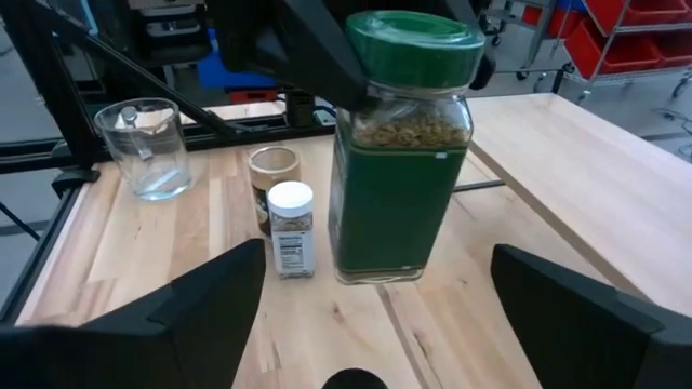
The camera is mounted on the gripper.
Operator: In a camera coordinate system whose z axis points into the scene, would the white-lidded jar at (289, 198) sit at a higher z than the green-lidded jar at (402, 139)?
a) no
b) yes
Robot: b
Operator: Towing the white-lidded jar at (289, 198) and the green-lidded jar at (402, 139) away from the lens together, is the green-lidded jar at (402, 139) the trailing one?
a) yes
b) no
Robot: a
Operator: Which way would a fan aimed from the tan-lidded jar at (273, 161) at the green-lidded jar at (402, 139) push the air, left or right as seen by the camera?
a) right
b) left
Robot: a
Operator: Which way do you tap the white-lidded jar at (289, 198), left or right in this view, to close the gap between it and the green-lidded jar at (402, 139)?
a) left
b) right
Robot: b
